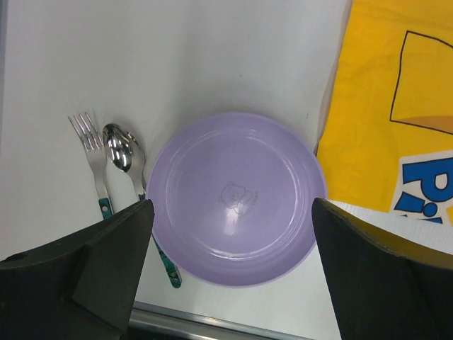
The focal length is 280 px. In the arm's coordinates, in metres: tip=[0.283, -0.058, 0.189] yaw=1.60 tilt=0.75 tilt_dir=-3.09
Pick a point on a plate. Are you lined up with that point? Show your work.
Plate: at (235, 183)
Spot straight below the gripper: (236, 168)
Gap right in the image ≈ -0.002 m
Gap up in the image ≈ -0.018 m
Image right, in the arm's axes = (cos(yaw), sin(yaw)) = (cos(1.60), sin(1.60)) = (-0.029, 1.000)
Image up, in the arm's axes = (-sin(yaw), cos(yaw)) = (-1.000, -0.029)
Move = gap right × image right + gap up × image up = -0.002 × (-0.029, 1.000) + (-0.018) × (-1.000, -0.029) = (0.018, -0.001) m
New position = tip + move = (0.283, -0.058) + (0.018, -0.001) = (0.301, -0.059) m
Distance to move = √(0.018² + (-0.001)²) = 0.018 m
Lined up (within 0.02 m)? 0.018 < 0.02, so yes
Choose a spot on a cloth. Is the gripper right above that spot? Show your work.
Cloth: at (386, 154)
Spot straight below the gripper: (236, 168)
Gap right in the image ≈ 0.169 m
Gap up in the image ≈ 0.017 m
Image right, in the arm's axes = (cos(yaw), sin(yaw)) = (cos(1.60), sin(1.60)) = (-0.029, 1.000)
Image up, in the arm's axes = (-sin(yaw), cos(yaw)) = (-1.000, -0.029)
Move = gap right × image right + gap up × image up = 0.169 × (-0.029, 1.000) + 0.017 × (-1.000, -0.029) = (-0.022, 0.169) m
New position = tip + move = (0.283, -0.058) + (-0.022, 0.169) = (0.261, 0.111) m
Distance to move = √((-0.022)² + 0.169²) = 0.170 m
Lined up (within 0.02 m)? 0.170 ≥ 0.02, so no
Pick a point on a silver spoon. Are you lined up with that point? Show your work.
Silver spoon: at (124, 151)
Spot straight below the gripper: (236, 168)
Gap right in the image ≈ -0.124 m
Gap up in the image ≈ 0.021 m
Image right, in the arm's axes = (cos(yaw), sin(yaw)) = (cos(1.60), sin(1.60)) = (-0.029, 1.000)
Image up, in the arm's axes = (-sin(yaw), cos(yaw)) = (-1.000, -0.029)
Move = gap right × image right + gap up × image up = -0.124 × (-0.029, 1.000) + 0.021 × (-1.000, -0.029) = (-0.017, -0.125) m
New position = tip + move = (0.283, -0.058) + (-0.017, -0.125) = (0.266, -0.183) m
Distance to move = √((-0.017)² + (-0.125)²) = 0.126 m
Lined up (within 0.02 m)? 0.126 ≥ 0.02, so no
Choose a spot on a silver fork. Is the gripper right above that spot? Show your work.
Silver fork: at (83, 127)
Spot straight below the gripper: (236, 168)
Gap right in the image ≈ -0.180 m
Gap up in the image ≈ 0.048 m
Image right, in the arm's axes = (cos(yaw), sin(yaw)) = (cos(1.60), sin(1.60)) = (-0.029, 1.000)
Image up, in the arm's axes = (-sin(yaw), cos(yaw)) = (-1.000, -0.029)
Move = gap right × image right + gap up × image up = -0.180 × (-0.029, 1.000) + 0.048 × (-1.000, -0.029) = (-0.043, -0.181) m
New position = tip + move = (0.283, -0.058) + (-0.043, -0.181) = (0.240, -0.239) m
Distance to move = √((-0.043)² + (-0.181)²) = 0.186 m
Lined up (within 0.02 m)? 0.186 ≥ 0.02, so no
